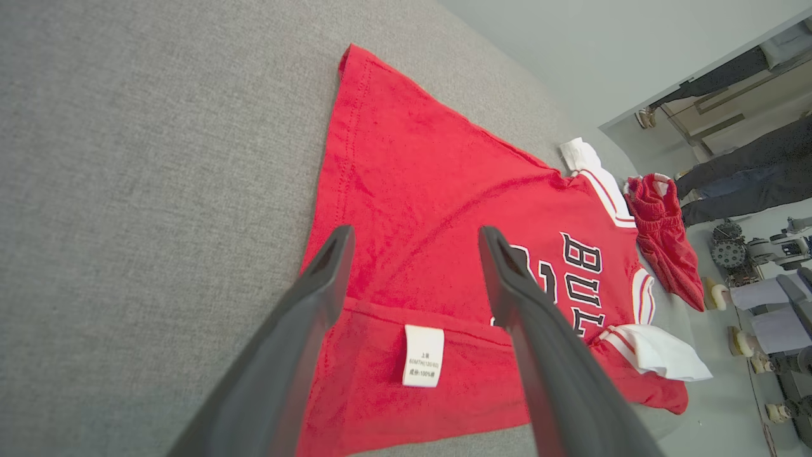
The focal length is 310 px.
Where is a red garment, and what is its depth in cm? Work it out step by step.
Pixel: (669, 254)
Edges: (645, 175), (682, 298)
Size in pixels = √((682 − 645)² + (298 − 175)²) = 128 px
Physical size ≈ 17.5 cm
Depth = focal length × physical size ÷ size in pixels = 310 × 17.5 ÷ 128 = 42.4 cm
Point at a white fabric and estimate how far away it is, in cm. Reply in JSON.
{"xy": [658, 353], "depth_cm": 26.8}
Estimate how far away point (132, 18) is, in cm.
14.1
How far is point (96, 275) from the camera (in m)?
0.11
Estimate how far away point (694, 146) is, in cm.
257.7
